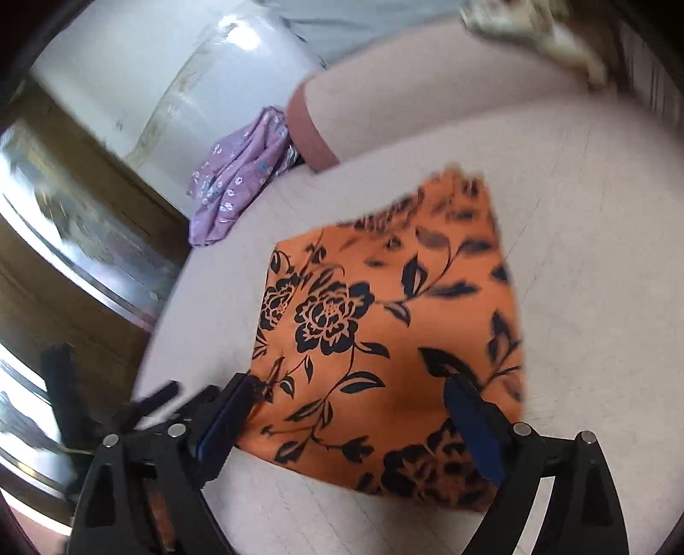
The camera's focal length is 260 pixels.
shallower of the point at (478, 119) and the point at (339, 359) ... The point at (339, 359).
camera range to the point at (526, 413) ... 146 mm.
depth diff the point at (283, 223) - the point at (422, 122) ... 129 mm.
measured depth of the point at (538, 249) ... 208 mm.
